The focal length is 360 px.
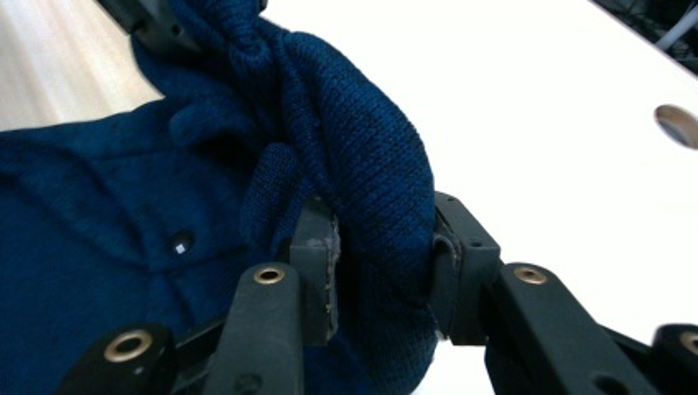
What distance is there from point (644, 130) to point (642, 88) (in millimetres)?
59

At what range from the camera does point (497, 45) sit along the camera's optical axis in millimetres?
317

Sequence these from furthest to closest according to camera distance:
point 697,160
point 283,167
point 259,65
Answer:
point 697,160 → point 283,167 → point 259,65

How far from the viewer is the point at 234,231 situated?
0.615 ft

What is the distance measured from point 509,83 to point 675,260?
17.0 centimetres

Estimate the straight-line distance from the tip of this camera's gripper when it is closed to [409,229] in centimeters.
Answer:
2.8

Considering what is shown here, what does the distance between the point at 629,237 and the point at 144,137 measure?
1.028ft

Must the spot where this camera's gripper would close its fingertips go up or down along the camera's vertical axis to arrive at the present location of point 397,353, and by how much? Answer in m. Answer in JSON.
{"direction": "down", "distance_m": 0.037}

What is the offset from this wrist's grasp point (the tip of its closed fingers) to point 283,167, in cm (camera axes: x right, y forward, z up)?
(-3.0, 0.3, 1.6)

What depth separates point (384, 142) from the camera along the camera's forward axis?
8.3 cm

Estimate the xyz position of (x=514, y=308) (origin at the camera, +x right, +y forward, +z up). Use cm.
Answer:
(3.0, 6.4, -2.0)

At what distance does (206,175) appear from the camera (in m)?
0.201

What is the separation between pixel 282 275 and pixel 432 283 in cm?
3.9

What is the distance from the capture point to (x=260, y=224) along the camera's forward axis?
0.128 metres

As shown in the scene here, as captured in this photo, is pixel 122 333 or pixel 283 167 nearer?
pixel 122 333

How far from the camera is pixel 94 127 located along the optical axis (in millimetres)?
201

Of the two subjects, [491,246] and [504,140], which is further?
[504,140]

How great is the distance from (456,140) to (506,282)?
19.6cm

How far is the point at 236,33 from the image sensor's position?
0.325 feet

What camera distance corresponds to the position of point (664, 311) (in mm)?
215

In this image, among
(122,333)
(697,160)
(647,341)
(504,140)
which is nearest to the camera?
(122,333)

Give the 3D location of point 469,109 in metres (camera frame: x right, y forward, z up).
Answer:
(0.092, 0.269, 0.066)

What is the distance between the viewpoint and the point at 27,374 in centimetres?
14.5

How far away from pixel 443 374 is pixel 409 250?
12.0cm

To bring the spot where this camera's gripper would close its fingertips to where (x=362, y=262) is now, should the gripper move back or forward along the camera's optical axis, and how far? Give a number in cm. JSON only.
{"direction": "back", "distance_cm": 2.0}

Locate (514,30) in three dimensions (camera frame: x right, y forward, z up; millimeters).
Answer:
(156, 333, 156)

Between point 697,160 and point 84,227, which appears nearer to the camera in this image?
point 84,227
